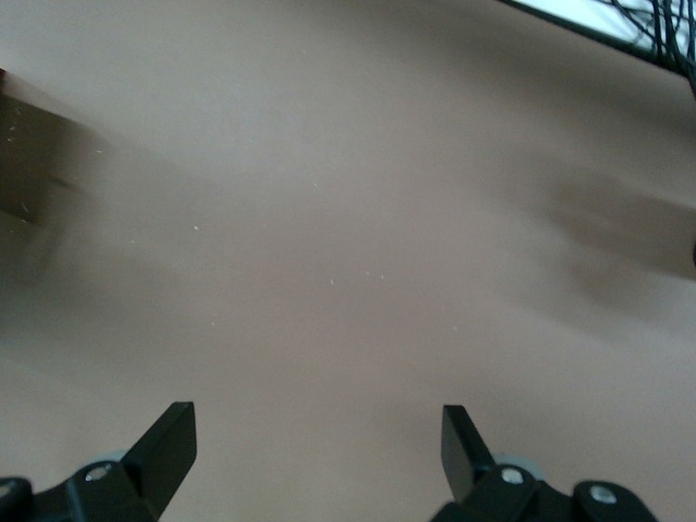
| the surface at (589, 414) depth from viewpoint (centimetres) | 61.0 |
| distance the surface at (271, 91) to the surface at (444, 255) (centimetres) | 34.5 |
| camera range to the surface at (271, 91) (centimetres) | 61.0 |
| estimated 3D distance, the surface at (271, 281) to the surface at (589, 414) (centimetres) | 50.8 |
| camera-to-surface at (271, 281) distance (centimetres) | 63.0 |
